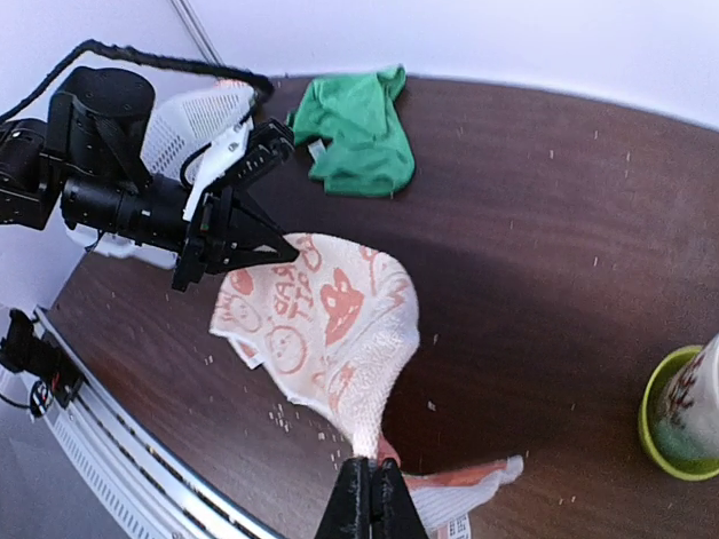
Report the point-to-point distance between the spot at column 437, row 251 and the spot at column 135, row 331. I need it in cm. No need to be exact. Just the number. 44
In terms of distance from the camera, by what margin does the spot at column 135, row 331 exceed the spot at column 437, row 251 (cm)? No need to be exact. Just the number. 7
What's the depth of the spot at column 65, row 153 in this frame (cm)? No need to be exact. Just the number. 21
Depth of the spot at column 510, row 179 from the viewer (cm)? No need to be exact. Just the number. 46
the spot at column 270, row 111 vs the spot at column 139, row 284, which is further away spot at column 270, row 111
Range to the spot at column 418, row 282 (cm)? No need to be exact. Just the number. 42
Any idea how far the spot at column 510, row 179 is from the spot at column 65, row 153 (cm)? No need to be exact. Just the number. 47
